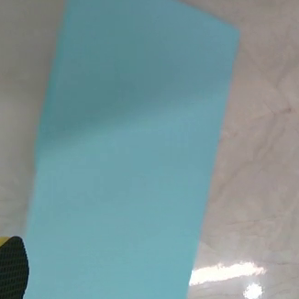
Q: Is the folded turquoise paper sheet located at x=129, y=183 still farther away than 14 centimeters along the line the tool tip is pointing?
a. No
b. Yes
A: a
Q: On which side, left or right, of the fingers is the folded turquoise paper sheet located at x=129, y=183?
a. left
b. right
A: a
